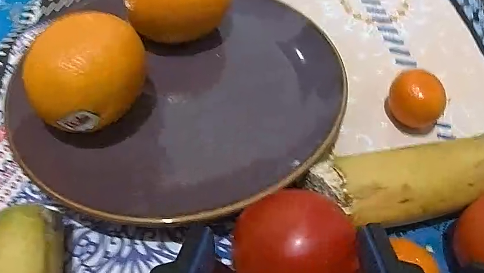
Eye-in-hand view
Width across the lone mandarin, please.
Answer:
about 35 millimeters
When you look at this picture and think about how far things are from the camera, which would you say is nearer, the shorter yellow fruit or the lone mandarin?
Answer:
the shorter yellow fruit
